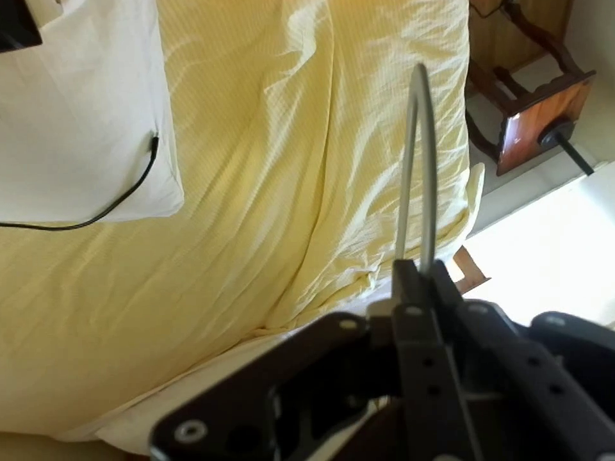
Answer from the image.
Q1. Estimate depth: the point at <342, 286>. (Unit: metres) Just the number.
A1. 1.55

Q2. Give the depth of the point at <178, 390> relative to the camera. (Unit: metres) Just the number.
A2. 1.59

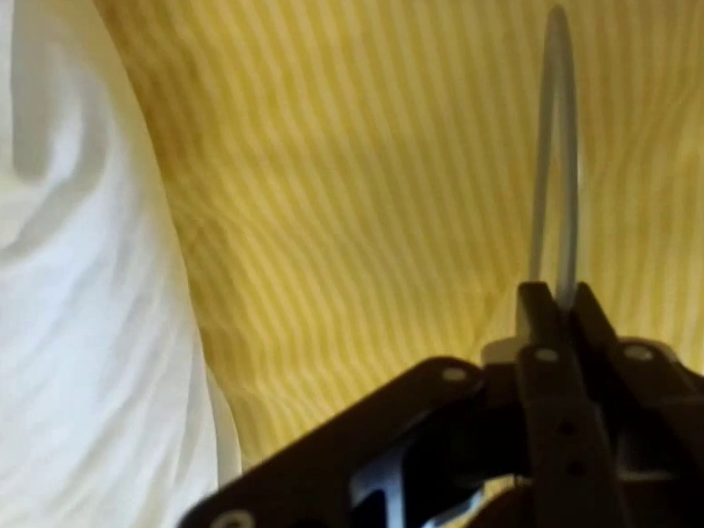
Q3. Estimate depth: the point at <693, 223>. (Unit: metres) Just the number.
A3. 0.19

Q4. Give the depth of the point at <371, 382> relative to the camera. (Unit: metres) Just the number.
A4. 0.31

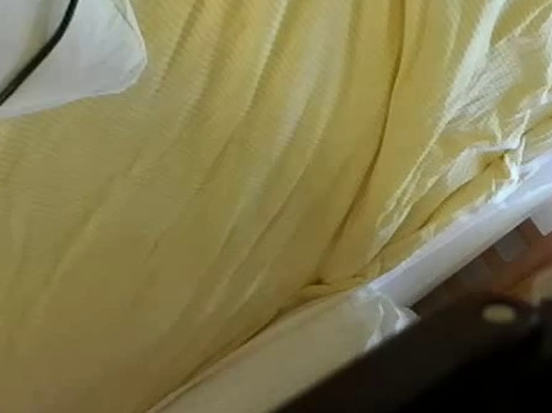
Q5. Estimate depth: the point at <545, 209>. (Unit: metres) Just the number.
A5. 1.89

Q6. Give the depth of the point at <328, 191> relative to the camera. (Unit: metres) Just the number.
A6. 1.35

